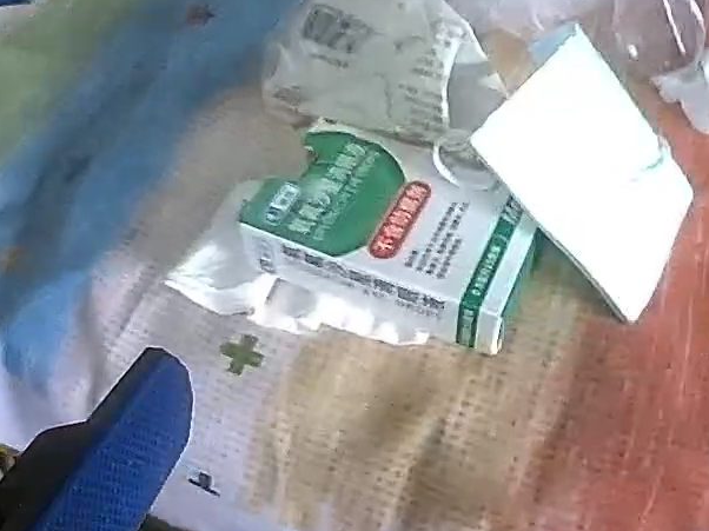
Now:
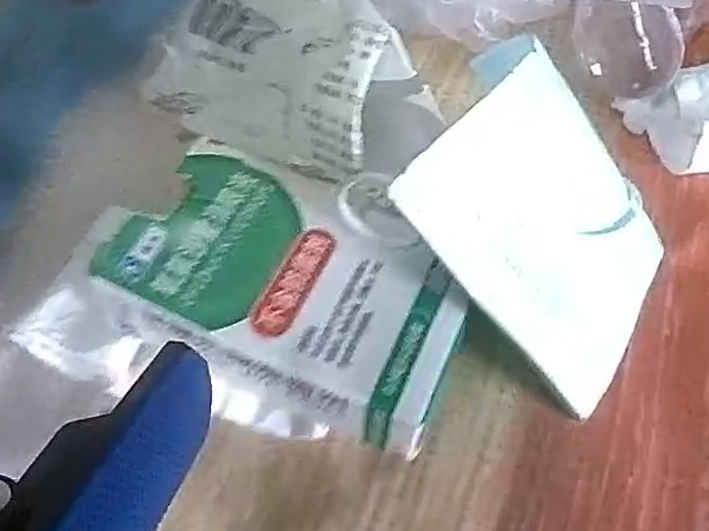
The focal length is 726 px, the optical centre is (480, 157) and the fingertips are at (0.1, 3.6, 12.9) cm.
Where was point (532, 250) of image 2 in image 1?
[585, 191]
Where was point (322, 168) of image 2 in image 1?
[418, 133]
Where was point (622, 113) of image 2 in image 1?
[658, 87]
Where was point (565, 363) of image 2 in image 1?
[613, 277]
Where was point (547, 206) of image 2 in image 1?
[592, 153]
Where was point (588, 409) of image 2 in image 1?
[634, 315]
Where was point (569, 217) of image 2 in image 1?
[613, 165]
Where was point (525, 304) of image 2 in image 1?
[580, 232]
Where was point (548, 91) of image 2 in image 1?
[589, 67]
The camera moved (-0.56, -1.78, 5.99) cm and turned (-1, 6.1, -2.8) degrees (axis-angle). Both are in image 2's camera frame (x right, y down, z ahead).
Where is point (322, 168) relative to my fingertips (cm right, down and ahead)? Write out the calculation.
In image 1: (418, 133)
Lens distortion: small
Corrected for the turn = (418, 133) rotated by (1, -6.1, 2.8) degrees = (341, 115)
Disparity in y = 115 − 168 = -53 px
Pixels from centre = 115 − 157 = -42 px
Depth = (focal length × move down − pixels from centre × move ahead) / disparity = (726 × (-1.78) − (-42) × 5.99) / (-53) = (-1292.28 − (-251.58)) / (-53) = -1040.7 / (-53) = 19.6 cm
Right of the camera = (x − centre x) × depth / focal length = (322 − 480) × 19.6 / 726 = -4.3 cm
Down from the camera = (y − centre y) × depth / focal length = (168 − 157) × 19.6 / 726 = 0.3 cm
From the fingertips = (right, down, depth) − fingertips = (-4.3, 0.3, 19.6) − (0.1, 3.6, 12.9) = (-4.4, -3.3, 6.7) cm
Between the fingers? no
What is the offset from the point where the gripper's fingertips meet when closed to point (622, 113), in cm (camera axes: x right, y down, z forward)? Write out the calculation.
In image 1: (658, 87)
Lens distortion: too large to triangulate
Depth ≈ 28.4 cm
Right of the camera = (x − centre x) × depth / focal length = (622 − 480) × 28.4 / 726 = 5.6 cm
Down from the camera = (y − centre y) × depth / focal length = (113 − 157) × 28.4 / 726 = -1.7 cm
From the fingertips = (right, down, depth) − fingertips = (5.6, -1.7, 28.4) − (0.1, 3.6, 12.9) = (5.5, -5.3, 15.5) cm
Between the fingers? no
